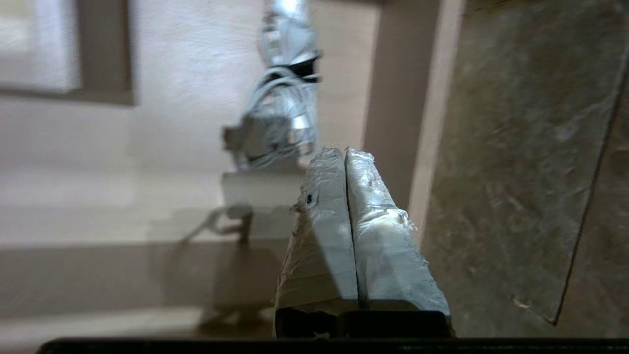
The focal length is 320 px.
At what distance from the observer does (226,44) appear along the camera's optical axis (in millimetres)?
308

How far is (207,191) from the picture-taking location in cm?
33.8

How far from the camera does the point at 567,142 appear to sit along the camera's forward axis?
0.26m

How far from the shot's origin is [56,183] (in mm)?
298

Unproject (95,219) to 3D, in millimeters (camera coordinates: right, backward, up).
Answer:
(-223, -316, -42)

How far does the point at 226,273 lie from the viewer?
310 millimetres

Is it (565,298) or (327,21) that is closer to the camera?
(565,298)

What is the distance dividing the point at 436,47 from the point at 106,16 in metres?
0.28

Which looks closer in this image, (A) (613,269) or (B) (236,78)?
(A) (613,269)

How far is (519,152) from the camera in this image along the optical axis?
0.30 m

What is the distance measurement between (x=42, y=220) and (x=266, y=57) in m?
0.27

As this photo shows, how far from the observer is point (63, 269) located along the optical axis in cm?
28.3

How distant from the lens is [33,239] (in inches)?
12.01

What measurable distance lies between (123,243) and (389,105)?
30.8cm

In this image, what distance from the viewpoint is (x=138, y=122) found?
306 mm

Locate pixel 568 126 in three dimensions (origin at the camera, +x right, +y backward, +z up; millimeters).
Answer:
(205, -254, 42)

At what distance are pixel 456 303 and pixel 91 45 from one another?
1.535ft

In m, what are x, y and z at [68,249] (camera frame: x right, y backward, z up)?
(-0.247, -0.311, -0.071)

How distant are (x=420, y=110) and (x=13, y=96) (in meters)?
0.35

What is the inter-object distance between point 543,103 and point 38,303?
448 mm

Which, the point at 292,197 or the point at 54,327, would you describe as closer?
the point at 54,327
